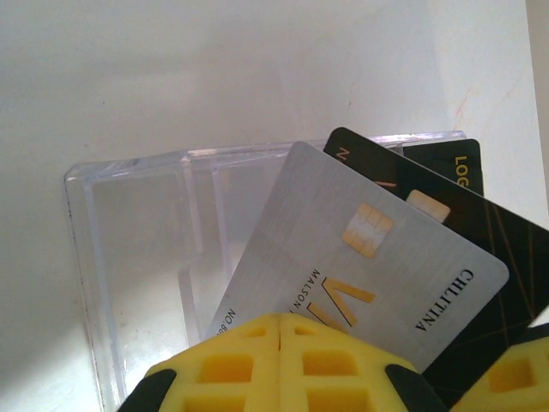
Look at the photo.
Report the depth value at the black card located at (502, 258). Report lengths in cm. No need to be exact. ~7 centimeters
Report the depth value at the silver card located at (343, 258). Report lengths in cm. No need to be exact. ~8 centimeters
Report the depth value at point (452, 222). Report lengths in cm. No need to be exact. ~7 centimeters
Report the depth value at the white table located at (172, 69). Report lengths in cm. No need to be exact. ~12 centimeters
